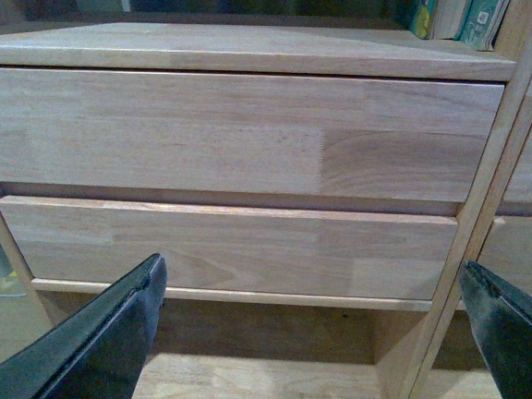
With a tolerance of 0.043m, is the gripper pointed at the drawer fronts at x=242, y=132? no
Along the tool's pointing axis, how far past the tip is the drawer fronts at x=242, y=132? 0.286m
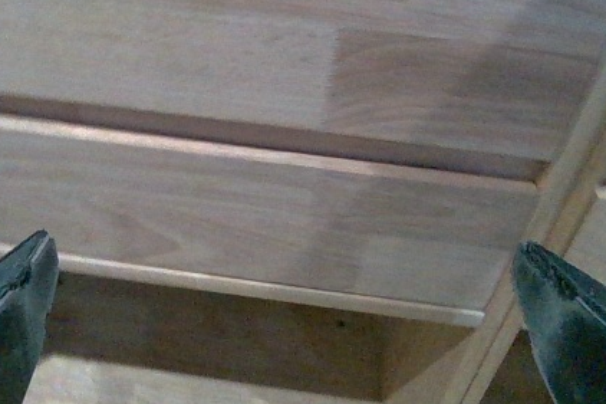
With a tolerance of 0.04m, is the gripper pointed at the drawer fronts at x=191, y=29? no
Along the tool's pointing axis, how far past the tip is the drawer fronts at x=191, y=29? 0.289m
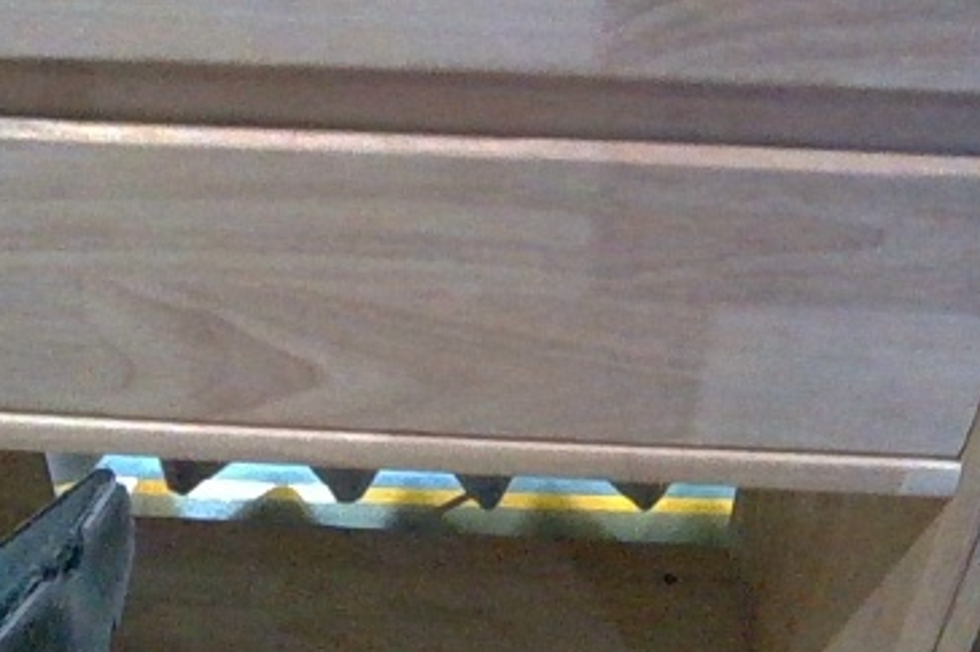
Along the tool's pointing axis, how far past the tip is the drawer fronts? 0.291m
